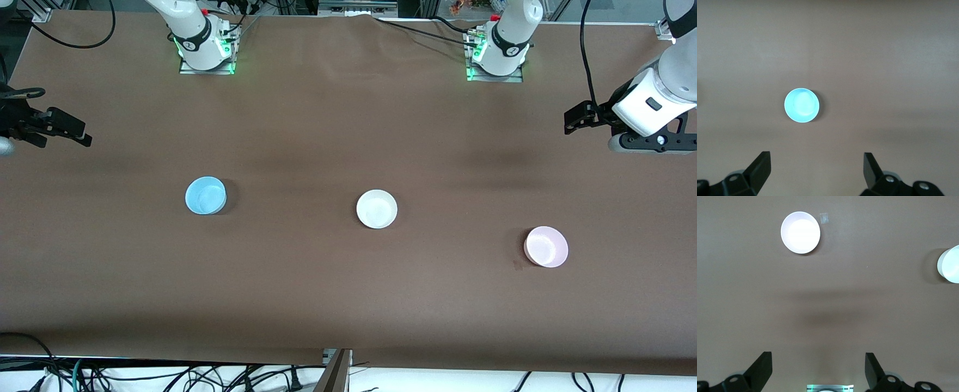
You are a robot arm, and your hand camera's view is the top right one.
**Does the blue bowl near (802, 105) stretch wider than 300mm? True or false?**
false

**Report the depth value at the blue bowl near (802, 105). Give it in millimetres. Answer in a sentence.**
It's about 573mm away.

